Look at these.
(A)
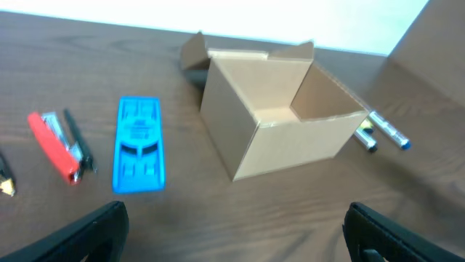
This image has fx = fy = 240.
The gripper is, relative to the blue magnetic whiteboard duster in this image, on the right.
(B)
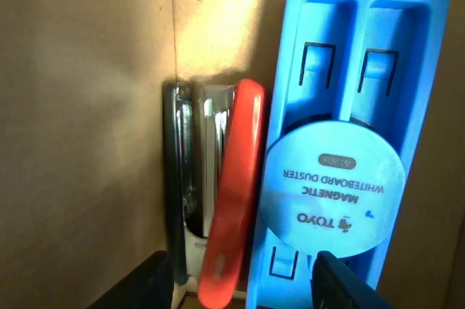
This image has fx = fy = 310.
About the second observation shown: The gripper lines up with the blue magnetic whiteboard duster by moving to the right.
